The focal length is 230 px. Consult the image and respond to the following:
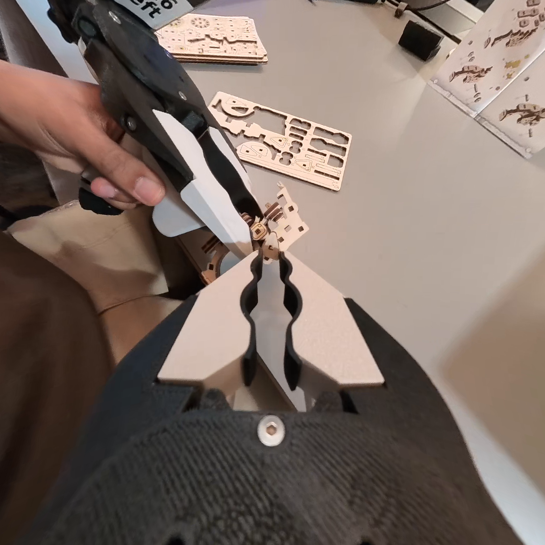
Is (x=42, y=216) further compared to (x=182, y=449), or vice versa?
(x=42, y=216)

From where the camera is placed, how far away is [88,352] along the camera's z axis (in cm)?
17.8

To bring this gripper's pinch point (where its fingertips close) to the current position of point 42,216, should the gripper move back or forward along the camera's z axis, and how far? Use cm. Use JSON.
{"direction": "forward", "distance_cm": 13.1}

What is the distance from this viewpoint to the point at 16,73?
134 mm

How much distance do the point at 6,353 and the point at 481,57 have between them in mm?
574

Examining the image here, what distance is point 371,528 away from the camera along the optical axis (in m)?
0.038

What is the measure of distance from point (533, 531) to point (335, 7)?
67.1 cm

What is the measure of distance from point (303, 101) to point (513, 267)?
298 millimetres

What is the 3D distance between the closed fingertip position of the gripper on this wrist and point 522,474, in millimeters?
236

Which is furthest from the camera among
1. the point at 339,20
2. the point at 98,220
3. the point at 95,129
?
the point at 339,20

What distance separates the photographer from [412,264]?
0.712ft

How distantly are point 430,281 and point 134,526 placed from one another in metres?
0.245

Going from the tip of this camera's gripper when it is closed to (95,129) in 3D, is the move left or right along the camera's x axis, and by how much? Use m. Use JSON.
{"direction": "left", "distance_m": 0.108}

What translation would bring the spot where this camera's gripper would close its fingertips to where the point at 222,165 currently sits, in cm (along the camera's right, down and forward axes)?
(-3.8, -6.6, 2.0)

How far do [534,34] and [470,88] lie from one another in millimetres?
64

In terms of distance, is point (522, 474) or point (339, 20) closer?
point (522, 474)

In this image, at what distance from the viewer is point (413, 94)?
1.067ft

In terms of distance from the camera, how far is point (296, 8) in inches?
14.69

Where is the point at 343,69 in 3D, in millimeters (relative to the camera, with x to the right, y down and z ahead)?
(101, -288, 326)

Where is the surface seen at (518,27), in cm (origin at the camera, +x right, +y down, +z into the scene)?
(29.5, -29.5, 27.5)

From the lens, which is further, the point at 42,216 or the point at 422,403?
the point at 42,216

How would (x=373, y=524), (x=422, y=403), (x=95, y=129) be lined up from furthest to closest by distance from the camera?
(x=95, y=129) > (x=422, y=403) > (x=373, y=524)

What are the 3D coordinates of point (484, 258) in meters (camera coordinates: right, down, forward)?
(0.214, -0.014, 0.230)

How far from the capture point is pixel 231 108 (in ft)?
0.857

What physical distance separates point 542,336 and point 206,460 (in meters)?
0.301

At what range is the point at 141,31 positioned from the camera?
139mm

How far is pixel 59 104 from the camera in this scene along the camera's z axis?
0.446 feet
